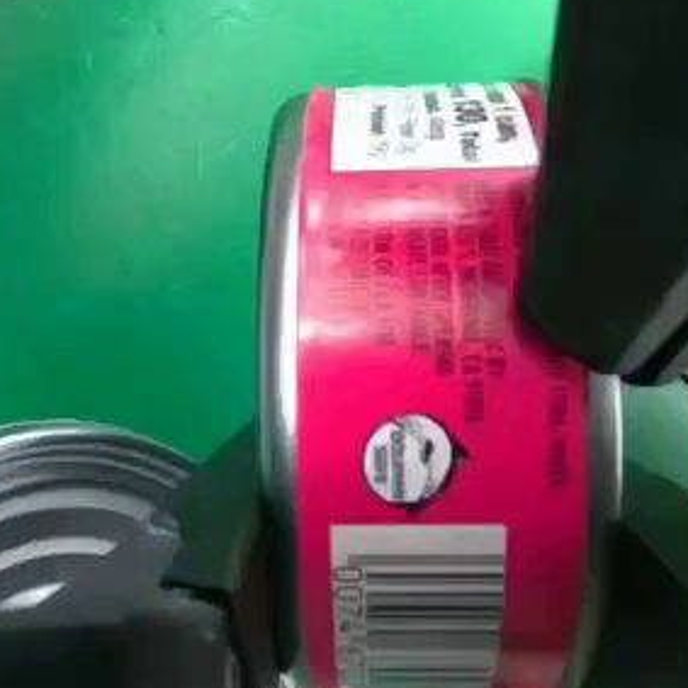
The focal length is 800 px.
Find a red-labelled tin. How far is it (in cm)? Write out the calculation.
Position in the image: (438, 472)
Endpoints: (260, 401), (615, 390)
Size in pixels = sqrt((615 - 260)**2 + (401 - 390)**2) = 355 px
Physical size ~ 3.4 cm
Depth = focal length * physical size / size in pixels = 800 * 3.4 / 355 = 7.7 cm
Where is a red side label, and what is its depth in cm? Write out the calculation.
Position in the image: (431, 278)
Endpoints: (263, 393), (587, 393)
Size in pixels = 587 - 263 = 324 px
Physical size ~ 3.1 cm
Depth = focal length * physical size / size in pixels = 800 * 3.1 / 324 = 7.7 cm
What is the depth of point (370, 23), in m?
0.230
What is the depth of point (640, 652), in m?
0.071
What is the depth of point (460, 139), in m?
0.086
